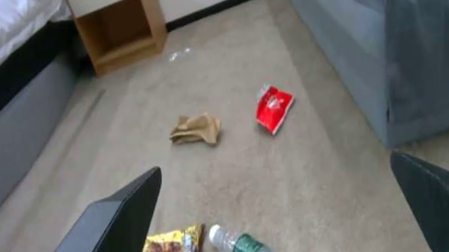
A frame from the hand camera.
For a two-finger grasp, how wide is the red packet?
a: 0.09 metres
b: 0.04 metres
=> a
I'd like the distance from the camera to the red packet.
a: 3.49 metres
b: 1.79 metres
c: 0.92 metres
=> c
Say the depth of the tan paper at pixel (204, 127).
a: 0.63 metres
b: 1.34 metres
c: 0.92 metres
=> c
